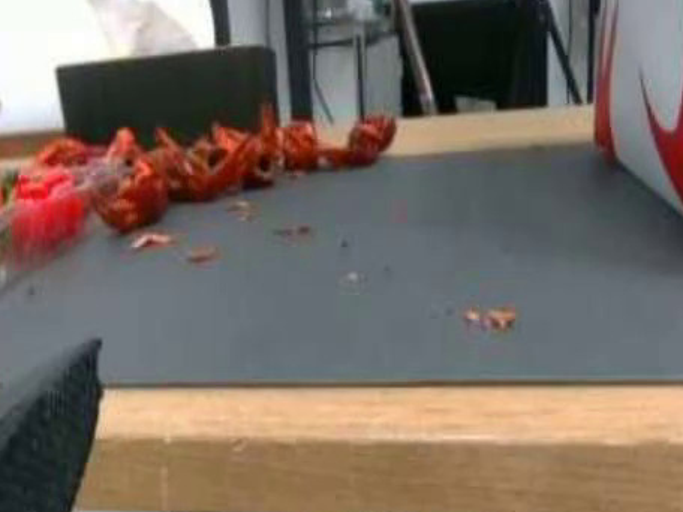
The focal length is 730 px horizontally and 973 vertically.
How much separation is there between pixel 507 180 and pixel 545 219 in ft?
0.336

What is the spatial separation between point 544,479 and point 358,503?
2.18 inches

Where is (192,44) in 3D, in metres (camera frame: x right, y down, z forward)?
(-0.167, -0.176, 0.833)

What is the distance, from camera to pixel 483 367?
9.91 inches

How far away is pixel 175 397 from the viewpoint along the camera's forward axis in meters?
0.258

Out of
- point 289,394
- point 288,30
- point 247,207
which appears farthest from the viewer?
point 288,30

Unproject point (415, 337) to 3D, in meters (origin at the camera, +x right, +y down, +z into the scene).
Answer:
(0.029, 0.024, 0.280)

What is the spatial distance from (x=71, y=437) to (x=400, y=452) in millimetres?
125

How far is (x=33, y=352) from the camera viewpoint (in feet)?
1.008

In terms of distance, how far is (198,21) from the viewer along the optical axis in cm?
83.4

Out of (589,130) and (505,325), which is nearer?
(505,325)

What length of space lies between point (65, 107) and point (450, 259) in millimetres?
604

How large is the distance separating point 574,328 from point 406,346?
63mm

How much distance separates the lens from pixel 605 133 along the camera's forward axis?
1.704 ft

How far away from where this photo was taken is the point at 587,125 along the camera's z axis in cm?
69.7

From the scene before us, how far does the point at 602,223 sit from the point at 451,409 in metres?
0.196

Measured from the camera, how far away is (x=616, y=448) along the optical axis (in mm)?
203

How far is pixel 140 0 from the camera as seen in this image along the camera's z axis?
2.673 ft

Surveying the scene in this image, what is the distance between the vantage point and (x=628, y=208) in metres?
0.415

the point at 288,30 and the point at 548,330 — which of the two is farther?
the point at 288,30

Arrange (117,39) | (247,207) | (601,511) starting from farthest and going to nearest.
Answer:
1. (117,39)
2. (247,207)
3. (601,511)

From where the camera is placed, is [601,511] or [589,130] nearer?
[601,511]

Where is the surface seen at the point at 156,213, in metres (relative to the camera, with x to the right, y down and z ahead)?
(-0.127, -0.021, 0.506)
